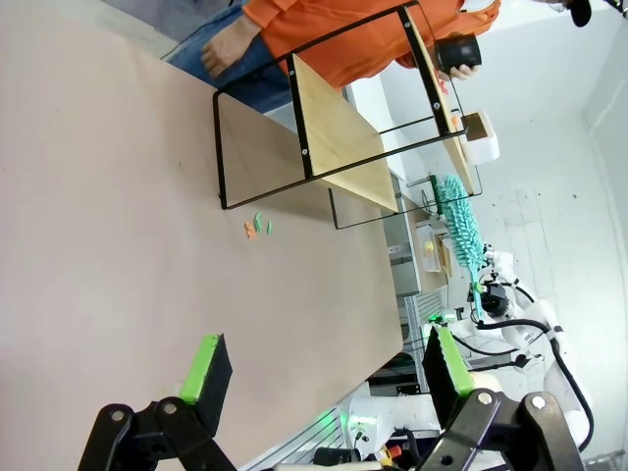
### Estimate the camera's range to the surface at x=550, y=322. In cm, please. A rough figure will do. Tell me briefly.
89 centimeters, roughly.

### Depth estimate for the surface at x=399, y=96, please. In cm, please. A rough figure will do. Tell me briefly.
Somewhere near 219 centimeters.

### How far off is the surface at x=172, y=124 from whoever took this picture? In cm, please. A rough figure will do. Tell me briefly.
About 46 centimeters from the camera.

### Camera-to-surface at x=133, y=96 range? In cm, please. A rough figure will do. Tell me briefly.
Approximately 40 centimeters.

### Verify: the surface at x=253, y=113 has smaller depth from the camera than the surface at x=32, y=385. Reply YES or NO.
NO

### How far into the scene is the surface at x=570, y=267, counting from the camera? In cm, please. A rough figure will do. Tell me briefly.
Roughly 241 centimeters from the viewpoint.

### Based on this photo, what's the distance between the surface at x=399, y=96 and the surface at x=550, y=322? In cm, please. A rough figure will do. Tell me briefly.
Around 181 centimeters, point to point.

